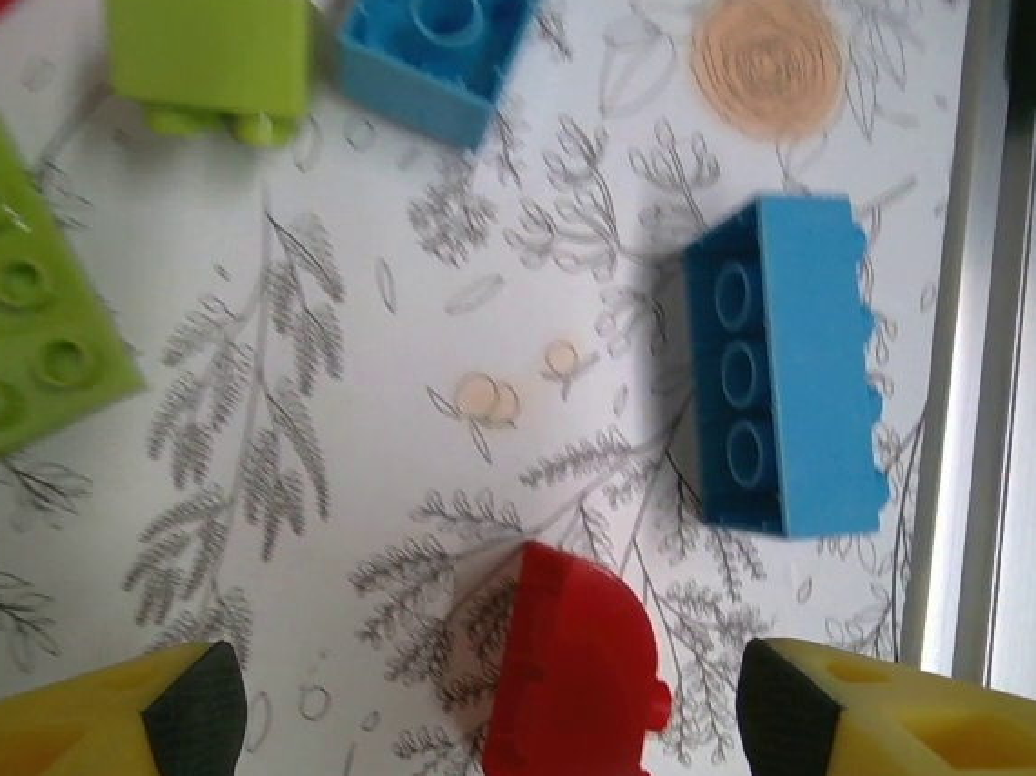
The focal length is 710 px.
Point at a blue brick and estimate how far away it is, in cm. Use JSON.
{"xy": [780, 322], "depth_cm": 12.8}
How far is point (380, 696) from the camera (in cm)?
14.1
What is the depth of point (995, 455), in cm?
16.8
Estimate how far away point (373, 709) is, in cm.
14.0
